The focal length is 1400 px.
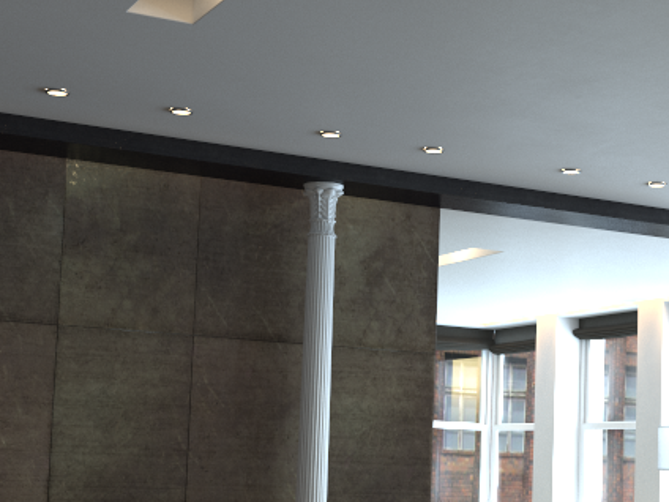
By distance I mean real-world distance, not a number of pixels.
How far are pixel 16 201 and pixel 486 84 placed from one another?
2.73 m

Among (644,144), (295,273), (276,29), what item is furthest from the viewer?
(295,273)

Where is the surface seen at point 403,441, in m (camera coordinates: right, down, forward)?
(0.41, 1.13, 8.28)

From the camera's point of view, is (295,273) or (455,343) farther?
(455,343)

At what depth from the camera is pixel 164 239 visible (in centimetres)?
781

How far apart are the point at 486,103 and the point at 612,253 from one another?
446 centimetres

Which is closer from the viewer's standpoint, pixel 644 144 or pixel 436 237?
pixel 644 144

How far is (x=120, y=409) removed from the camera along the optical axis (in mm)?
7588

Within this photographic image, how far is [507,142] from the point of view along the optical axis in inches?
284

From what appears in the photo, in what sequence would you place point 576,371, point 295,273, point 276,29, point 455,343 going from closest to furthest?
1. point 276,29
2. point 295,273
3. point 576,371
4. point 455,343

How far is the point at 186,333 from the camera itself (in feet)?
25.6

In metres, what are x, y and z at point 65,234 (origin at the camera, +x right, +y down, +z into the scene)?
(-1.43, -0.08, 7.58)

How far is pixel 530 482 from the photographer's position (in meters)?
15.8

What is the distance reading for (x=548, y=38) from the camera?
5.46m

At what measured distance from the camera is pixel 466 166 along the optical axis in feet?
25.7

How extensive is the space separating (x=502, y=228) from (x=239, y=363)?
2.63 m

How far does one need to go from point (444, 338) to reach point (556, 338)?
5.88 ft

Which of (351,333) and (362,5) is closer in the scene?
(362,5)

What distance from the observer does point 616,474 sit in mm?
14377

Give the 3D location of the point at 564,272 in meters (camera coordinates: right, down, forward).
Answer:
(1.94, 0.18, 11.75)

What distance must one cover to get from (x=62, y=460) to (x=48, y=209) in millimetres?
1332

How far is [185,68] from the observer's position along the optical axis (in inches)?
242

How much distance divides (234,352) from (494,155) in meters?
1.83
